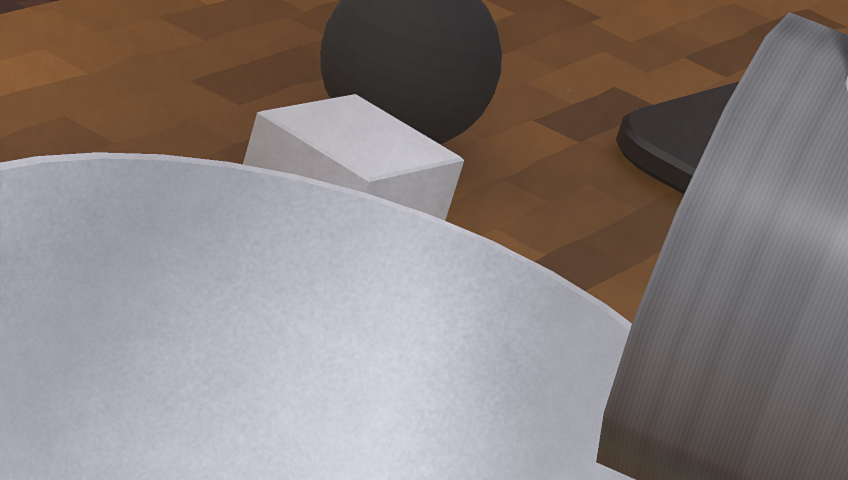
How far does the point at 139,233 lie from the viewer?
0.558m

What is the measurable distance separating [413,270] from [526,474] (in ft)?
0.186

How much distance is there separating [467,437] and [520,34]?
360 millimetres

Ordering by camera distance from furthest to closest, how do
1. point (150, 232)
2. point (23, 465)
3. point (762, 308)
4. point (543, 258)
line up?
point (543, 258) > point (150, 232) > point (23, 465) > point (762, 308)

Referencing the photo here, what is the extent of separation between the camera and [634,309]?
707mm

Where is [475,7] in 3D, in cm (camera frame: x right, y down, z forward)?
(1.6, -7.1, 74.5)

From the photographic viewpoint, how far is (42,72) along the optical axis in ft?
2.432

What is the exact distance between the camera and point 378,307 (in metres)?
0.571

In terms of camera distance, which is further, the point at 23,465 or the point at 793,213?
the point at 23,465

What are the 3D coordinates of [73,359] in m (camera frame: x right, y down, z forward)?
(-0.079, 0.027, 0.545)

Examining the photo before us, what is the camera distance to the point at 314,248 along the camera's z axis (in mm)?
571

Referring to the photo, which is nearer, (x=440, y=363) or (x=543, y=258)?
(x=440, y=363)

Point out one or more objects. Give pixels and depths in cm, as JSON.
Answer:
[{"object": "ball", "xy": [415, 60], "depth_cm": 73.1}]

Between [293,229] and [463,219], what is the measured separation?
16.6 cm

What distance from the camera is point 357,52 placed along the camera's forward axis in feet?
2.414

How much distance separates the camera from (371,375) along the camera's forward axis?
569 mm

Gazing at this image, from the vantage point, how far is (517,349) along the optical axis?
0.562 metres

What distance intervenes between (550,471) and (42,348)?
0.383 feet
